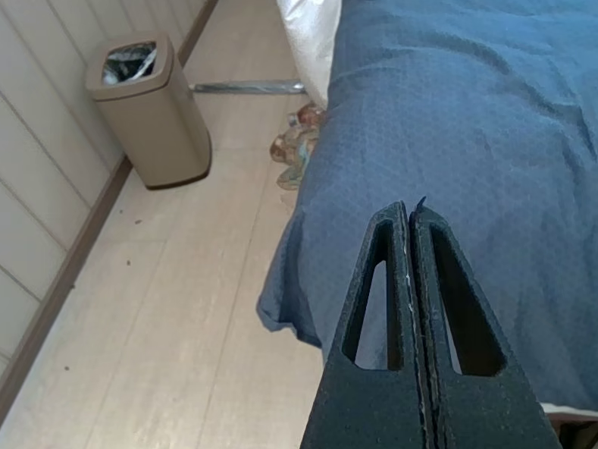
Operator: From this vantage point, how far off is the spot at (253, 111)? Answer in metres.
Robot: 1.452 m
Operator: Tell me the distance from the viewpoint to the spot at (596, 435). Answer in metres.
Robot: 0.523 m
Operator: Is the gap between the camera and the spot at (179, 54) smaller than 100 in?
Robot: yes
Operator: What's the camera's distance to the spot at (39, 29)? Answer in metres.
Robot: 1.137 m
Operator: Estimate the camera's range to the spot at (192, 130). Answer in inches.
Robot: 50.2 in
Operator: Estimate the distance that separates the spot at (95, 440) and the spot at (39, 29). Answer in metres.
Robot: 0.861 m
